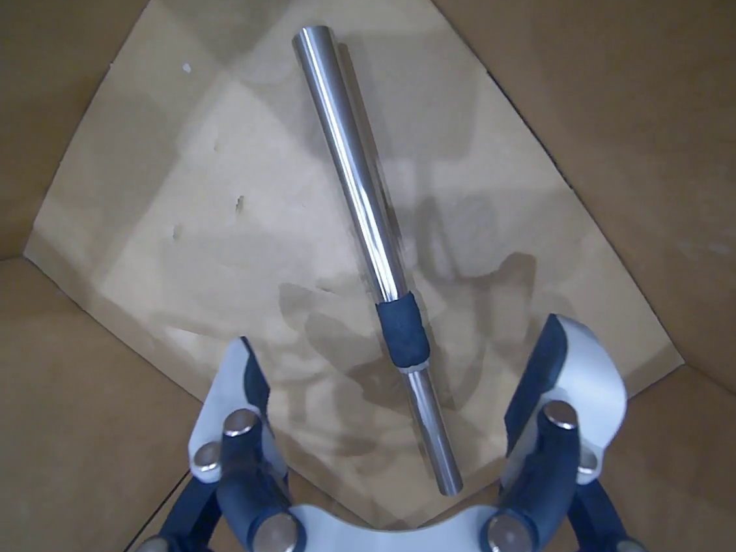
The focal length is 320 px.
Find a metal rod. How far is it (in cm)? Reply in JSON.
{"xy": [355, 181], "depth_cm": 12.3}
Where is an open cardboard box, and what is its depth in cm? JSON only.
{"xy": [163, 241], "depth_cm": 14.8}
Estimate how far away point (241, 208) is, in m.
0.141
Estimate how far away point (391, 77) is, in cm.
11.9
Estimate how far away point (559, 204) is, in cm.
13.4
